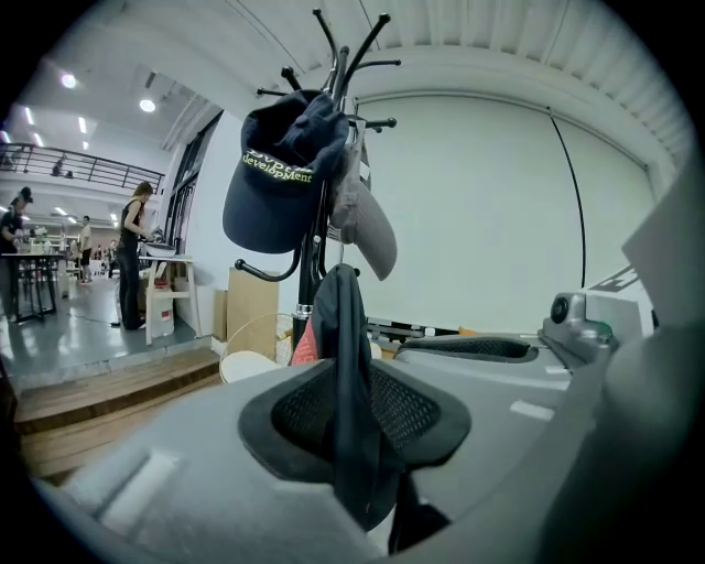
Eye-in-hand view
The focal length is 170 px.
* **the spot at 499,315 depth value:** 793 mm
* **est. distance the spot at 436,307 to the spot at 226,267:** 1733 mm
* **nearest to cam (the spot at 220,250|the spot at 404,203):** the spot at 404,203
